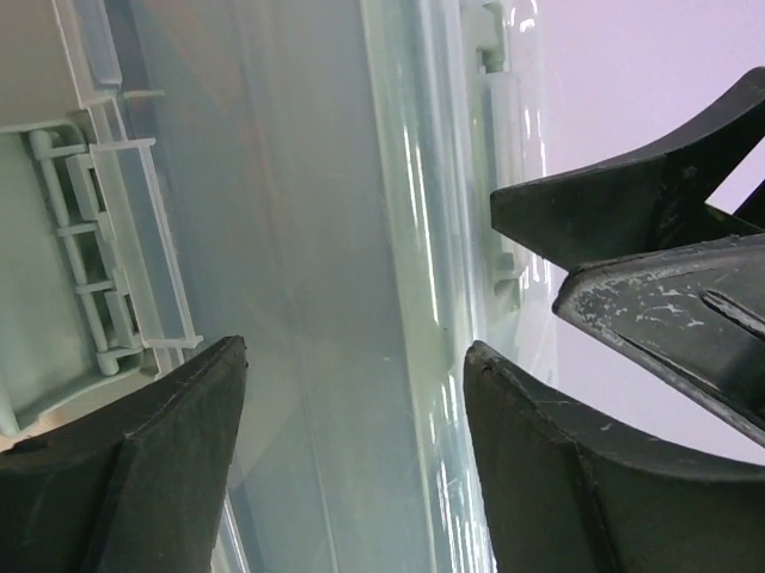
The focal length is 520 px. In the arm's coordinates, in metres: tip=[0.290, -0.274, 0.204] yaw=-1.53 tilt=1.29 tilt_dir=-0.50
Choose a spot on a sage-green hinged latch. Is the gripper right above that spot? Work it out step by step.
Sage-green hinged latch: at (2, 288)
Going straight down, the gripper lands at: (287, 352)
Error right in the picture: about -0.059 m
Error up in the picture: about 0.017 m
Picture right, in the arm's axes = (cos(yaw), sin(yaw)) = (cos(-1.53), sin(-1.53)) = (0.041, -0.999)
Picture up, in the arm's axes = (-sin(yaw), cos(yaw)) = (0.999, 0.041)
Move = error right * picture right + error up * picture up = -0.059 * (0.041, -0.999) + 0.017 * (0.999, 0.041) = (0.015, 0.060) m
Target = tip + move = (0.290, -0.274) + (0.015, 0.060) = (0.305, -0.214) m
Length of the move = sqrt(0.015^2 + 0.060^2) = 0.062 m
Lined up (within 0.02 m)? 0.062 >= 0.02, so no
